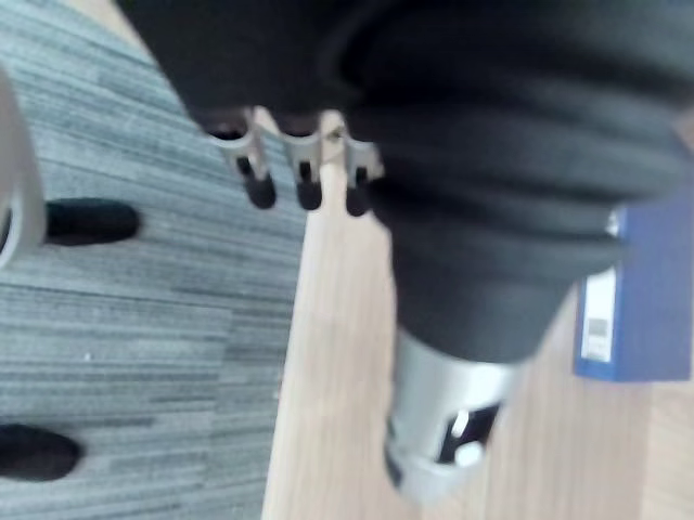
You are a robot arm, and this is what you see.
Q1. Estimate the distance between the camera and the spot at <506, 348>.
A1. Around 0.063 m

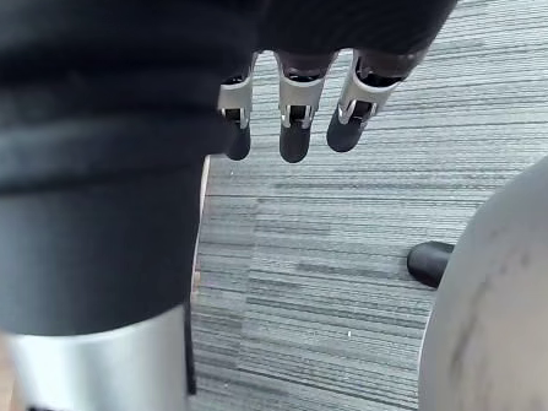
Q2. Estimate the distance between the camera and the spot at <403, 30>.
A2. Around 0.082 m

